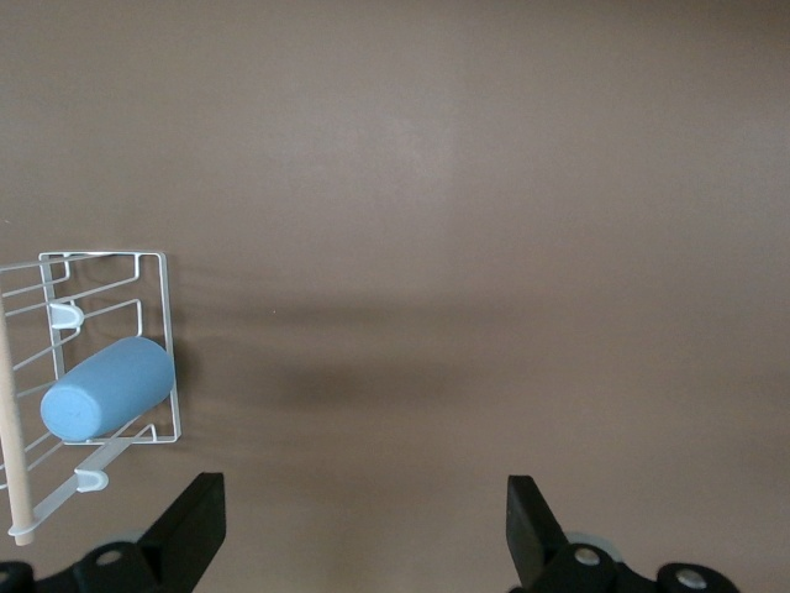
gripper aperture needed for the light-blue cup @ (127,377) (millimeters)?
70 mm.

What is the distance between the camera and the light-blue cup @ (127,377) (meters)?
0.449 m.

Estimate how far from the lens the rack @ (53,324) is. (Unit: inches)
15.6 in.

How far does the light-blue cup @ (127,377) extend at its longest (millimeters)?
126 mm.

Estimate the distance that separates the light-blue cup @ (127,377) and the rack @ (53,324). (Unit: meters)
0.082 m.

